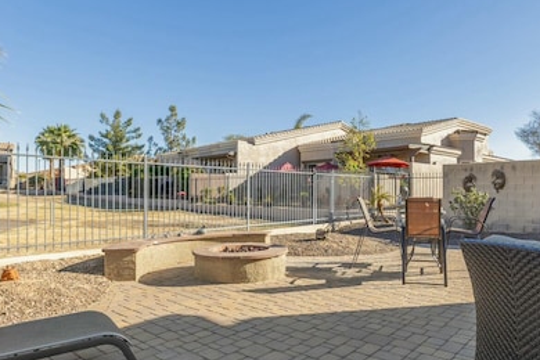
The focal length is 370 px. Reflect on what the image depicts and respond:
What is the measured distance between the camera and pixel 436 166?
556 inches

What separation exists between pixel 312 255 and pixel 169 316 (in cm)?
413

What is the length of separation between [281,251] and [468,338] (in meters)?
3.31

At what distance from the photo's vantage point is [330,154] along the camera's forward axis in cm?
2058

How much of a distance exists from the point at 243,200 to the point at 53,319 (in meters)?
9.20

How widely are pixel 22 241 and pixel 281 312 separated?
761 centimetres

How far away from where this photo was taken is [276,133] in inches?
874

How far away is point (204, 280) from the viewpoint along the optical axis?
19.7ft

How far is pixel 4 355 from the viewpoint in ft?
8.30

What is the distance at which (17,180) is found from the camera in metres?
7.38

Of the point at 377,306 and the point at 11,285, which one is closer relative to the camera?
the point at 377,306

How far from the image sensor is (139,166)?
26.5 ft

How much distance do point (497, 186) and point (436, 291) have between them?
24.1ft

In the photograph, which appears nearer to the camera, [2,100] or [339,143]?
[2,100]

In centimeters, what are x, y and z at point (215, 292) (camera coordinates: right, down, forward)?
(-75, 162, 531)

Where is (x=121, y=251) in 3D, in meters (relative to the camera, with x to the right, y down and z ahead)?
(-2.36, 1.16, 6.20)

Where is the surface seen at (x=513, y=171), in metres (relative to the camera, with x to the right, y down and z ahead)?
(7.26, -0.26, 10.21)

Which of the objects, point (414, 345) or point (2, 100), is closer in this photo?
point (414, 345)

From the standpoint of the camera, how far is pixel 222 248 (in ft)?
22.2

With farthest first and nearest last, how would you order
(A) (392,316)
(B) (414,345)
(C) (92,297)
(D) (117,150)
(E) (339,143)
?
(D) (117,150), (E) (339,143), (C) (92,297), (A) (392,316), (B) (414,345)

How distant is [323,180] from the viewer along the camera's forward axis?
12.6 meters

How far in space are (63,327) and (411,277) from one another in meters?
4.82

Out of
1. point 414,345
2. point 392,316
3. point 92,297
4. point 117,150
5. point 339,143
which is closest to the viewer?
point 414,345
